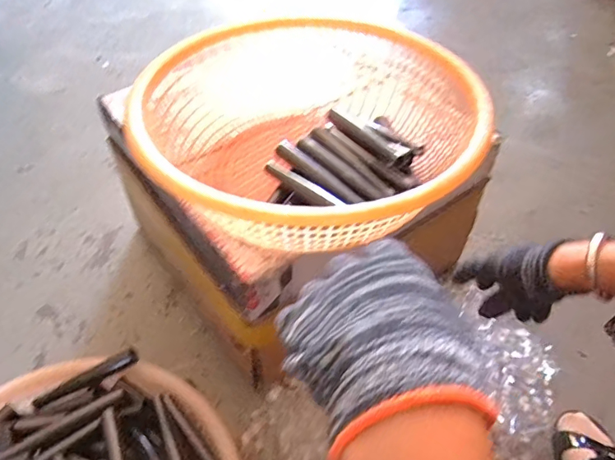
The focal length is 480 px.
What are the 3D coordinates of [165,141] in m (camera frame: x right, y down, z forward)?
(-0.198, -0.123, 0.666)

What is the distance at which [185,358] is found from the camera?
780 millimetres

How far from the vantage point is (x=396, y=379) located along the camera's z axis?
7.12 inches

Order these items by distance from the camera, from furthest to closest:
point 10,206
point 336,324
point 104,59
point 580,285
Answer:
point 104,59, point 10,206, point 580,285, point 336,324

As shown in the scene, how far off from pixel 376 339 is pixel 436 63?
52.2cm

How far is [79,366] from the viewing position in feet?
2.091

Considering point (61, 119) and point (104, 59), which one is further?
point (104, 59)

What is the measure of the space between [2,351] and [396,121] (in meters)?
0.725

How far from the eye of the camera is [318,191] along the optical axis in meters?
0.557

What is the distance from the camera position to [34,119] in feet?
3.907

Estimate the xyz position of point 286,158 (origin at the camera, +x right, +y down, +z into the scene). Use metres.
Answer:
(-0.026, -0.091, 0.603)

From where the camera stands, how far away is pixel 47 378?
0.631m

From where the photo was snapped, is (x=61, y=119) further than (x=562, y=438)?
Yes

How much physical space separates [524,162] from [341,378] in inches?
41.44

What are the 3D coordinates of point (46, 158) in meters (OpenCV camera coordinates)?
(-0.592, -0.161, 1.083)

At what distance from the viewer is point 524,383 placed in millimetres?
736

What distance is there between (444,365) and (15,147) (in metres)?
1.210

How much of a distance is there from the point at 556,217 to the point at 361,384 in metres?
0.967

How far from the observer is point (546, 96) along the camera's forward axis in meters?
1.297

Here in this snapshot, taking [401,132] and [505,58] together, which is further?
[505,58]

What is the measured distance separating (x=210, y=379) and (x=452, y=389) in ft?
2.131

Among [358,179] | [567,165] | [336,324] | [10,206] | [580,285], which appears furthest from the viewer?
[567,165]

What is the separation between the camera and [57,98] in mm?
1245
